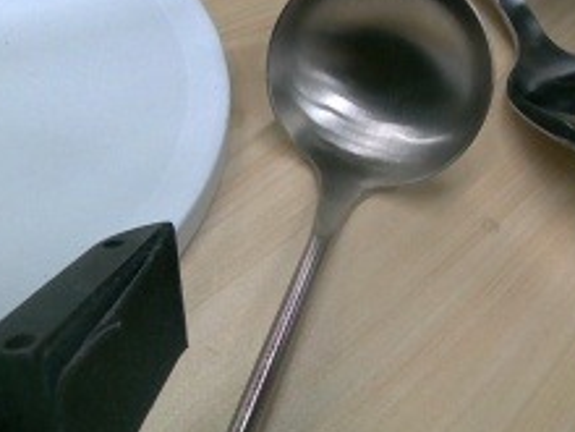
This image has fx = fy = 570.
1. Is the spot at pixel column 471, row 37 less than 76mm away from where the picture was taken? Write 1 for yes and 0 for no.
0
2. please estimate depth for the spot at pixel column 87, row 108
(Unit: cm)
about 18.0cm
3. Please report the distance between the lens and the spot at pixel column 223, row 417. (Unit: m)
about 0.145m
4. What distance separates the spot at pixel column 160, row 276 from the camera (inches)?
about 3.5in
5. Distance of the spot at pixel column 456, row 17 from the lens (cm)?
about 16.7cm
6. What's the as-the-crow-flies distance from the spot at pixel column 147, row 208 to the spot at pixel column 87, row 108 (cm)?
about 4.0cm
